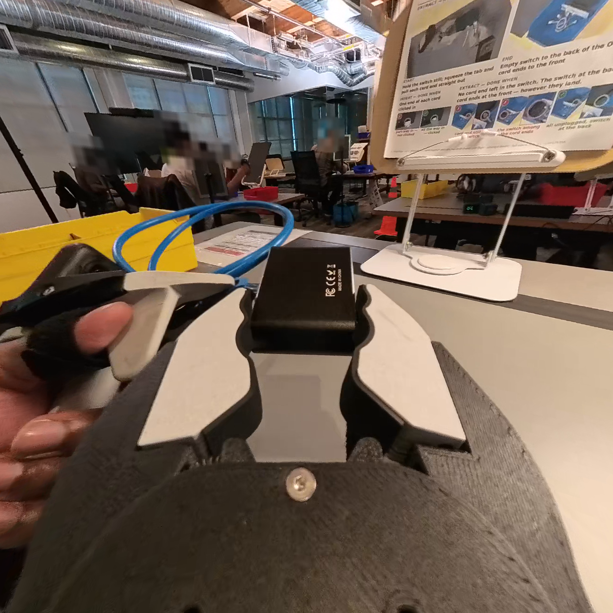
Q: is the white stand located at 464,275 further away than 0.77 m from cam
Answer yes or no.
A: No
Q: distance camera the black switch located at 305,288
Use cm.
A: 13 cm
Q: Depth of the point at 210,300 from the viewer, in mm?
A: 161 mm
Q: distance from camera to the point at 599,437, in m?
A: 0.18 m
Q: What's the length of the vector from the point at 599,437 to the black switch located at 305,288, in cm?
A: 24 cm
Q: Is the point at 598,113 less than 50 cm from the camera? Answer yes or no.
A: Yes
